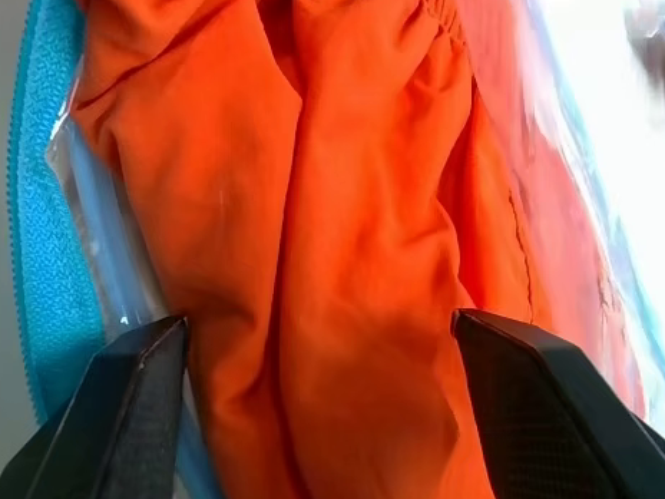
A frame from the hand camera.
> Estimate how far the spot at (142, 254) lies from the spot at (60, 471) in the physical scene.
Approximately 0.042 m
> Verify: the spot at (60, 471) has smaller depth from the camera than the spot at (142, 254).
Yes
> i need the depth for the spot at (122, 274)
Approximately 0.091 m
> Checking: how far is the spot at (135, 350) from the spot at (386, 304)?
Approximately 0.047 m
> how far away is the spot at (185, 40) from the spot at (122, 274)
Approximately 0.039 m
